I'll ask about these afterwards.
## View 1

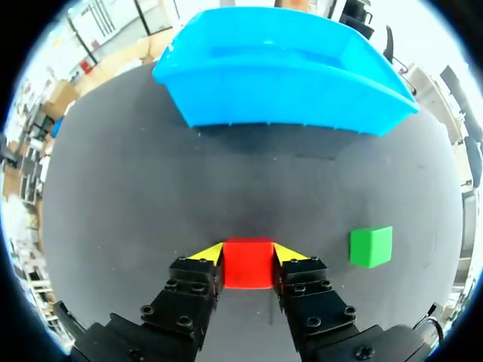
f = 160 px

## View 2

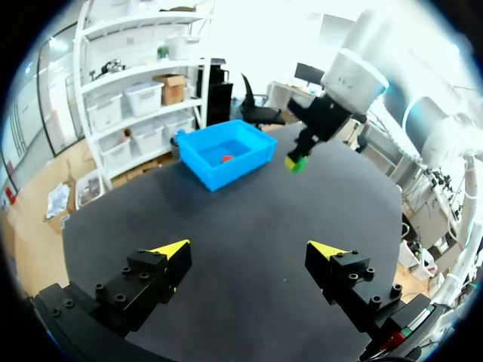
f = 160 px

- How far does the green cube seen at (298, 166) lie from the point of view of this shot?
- 33.5 cm
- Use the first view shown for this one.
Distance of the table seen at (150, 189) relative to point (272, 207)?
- 10.5 cm
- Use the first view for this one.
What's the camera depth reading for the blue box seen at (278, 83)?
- 8.7 cm
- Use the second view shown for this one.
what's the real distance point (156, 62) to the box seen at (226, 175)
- 129.4 cm
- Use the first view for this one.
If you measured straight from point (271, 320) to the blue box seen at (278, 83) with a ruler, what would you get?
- 18.0 cm
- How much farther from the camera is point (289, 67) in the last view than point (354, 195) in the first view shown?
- 227.1 cm
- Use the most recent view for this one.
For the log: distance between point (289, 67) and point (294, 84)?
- 51.1 cm
